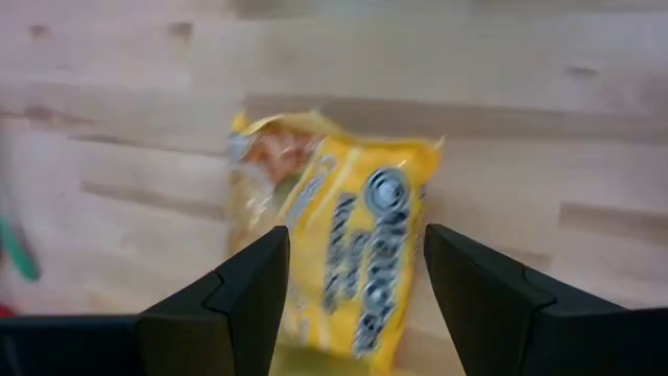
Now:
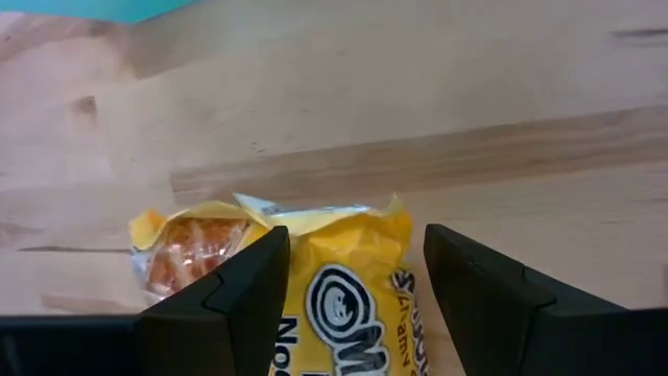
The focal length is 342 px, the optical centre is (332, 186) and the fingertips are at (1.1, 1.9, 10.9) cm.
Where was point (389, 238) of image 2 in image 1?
[427, 165]
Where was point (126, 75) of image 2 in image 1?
[228, 15]
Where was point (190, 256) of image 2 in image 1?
[283, 147]
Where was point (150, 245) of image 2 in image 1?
[250, 133]
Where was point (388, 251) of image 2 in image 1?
[425, 171]
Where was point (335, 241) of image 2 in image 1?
[394, 156]
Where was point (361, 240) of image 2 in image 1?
[411, 160]
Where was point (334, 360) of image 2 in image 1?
[375, 226]
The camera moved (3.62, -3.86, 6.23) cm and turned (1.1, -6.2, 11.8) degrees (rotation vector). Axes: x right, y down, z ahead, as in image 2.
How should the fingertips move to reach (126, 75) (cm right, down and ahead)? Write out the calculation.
Same point in image 1: (228, 15)
Lens distortion: small
Corrected for the turn = (228, 15) rotated by (-1.1, 6.2, -11.8) degrees = (237, 48)
Disparity in x = 237 − 126 = 111 px
Pixels from centre = 237 − 332 = -95 px
Depth = (focal length × move right − pixels from centre × move ahead) ÷ disparity = (342 × 3.62 − (-95) × 6.23) ÷ 111 = (1238.04 − (-591.85)) ÷ 111 = 1829.89 ÷ 111 = 16.5 cm
Right of the camera = (x − centre x) × depth ÷ focal length = (126 − 332) × 16.5 ÷ 342 = -9.9 cm
Down from the camera = (y − centre y) × depth ÷ focal length = (75 − 186) × 16.5 ÷ 342 = -5.4 cm
From the fingertips = (right, down, depth) − fingertips = (-9.9, -5.4, 16.5) − (1.1, 1.9, 10.9) = (-11.0, -7.3, 5.6) cm
Between the fingers? no
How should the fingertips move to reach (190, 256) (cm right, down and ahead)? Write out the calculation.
Same point in image 1: (283, 147)
Lens distortion: small
Corrected for the turn = (283, 147) rotated by (-1.1, 6.2, -11.8) degrees = (314, 161)
Disparity in x = 314 − 190 = 124 px
Pixels from centre = 314 − 332 = -18 px
Depth = (focal length × move right − pixels from centre × move ahead) ÷ disparity = (342 × 3.62 − (-18) × 6.23) ÷ 124 = (1238.04 − (-112.14)) ÷ 124 = 1350.18 ÷ 124 = 10.9 cm
Right of the camera = (x − centre x) × depth ÷ focal length = (190 − 332) × 10.9 ÷ 342 = -4.5 cm
Down from the camera = (y − centre y) × depth ÷ focal length = (256 − 186) × 10.9 ÷ 342 = 2.2 cm
From the fingertips = (right, down, depth) − fingertips = (-4.5, 2.2, 10.9) − (1.1, 1.9, 10.9) = (-5.6, 0.3, 0.0) cm
Between the fingers? no
